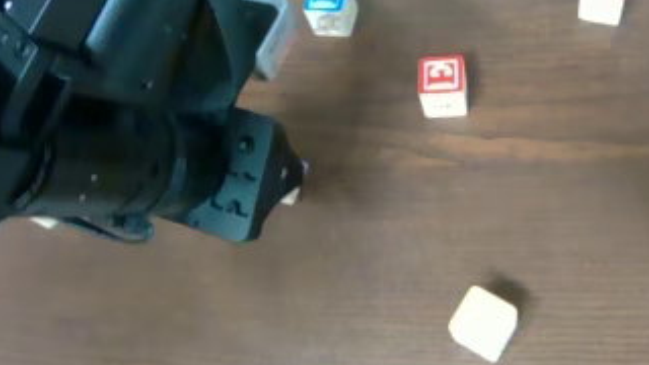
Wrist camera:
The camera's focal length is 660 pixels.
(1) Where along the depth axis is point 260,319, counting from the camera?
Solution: Around 43.6 centimetres.
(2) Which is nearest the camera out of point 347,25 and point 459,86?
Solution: That's point 459,86.
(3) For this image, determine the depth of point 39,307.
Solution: The camera is 48.7 centimetres from point 39,307.
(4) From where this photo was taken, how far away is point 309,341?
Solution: Roughly 42.0 centimetres.
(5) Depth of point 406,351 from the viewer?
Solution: Estimated at 39.9 centimetres.
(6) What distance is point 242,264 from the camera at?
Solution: 45.6 centimetres.
